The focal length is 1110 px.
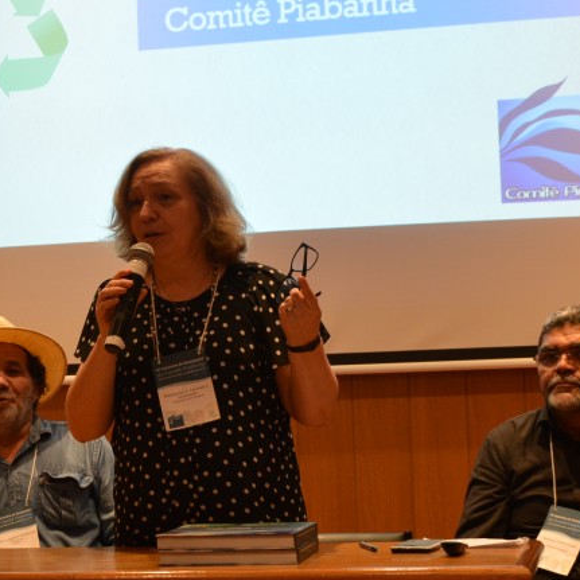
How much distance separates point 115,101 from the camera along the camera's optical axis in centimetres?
366

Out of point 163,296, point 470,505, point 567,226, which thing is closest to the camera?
point 163,296

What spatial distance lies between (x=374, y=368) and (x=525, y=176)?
2.43 ft

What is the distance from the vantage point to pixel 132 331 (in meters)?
2.32

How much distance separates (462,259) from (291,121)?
27.2 inches

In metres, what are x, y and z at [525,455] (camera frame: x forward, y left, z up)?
(2.84, -0.60, -0.42)

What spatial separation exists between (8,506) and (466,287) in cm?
151

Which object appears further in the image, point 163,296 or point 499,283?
point 499,283

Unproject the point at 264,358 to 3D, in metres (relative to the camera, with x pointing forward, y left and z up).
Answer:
(2.27, 0.05, -0.14)

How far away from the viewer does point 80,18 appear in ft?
12.1

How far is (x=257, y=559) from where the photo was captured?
184cm

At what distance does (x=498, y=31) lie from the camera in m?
3.43

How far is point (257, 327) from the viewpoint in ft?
7.48

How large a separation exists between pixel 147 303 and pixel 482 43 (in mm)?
1606

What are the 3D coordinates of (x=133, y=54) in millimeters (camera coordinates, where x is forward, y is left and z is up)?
(3651, 510, 768)

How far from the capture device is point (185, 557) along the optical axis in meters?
1.86

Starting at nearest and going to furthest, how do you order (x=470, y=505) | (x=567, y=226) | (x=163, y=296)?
(x=163, y=296)
(x=470, y=505)
(x=567, y=226)

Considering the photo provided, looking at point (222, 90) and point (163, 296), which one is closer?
point (163, 296)

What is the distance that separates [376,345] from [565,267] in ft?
2.03

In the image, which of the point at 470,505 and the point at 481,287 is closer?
the point at 470,505

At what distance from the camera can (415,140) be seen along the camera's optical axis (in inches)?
137

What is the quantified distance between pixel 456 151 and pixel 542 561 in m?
1.33

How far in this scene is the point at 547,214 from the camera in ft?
11.2
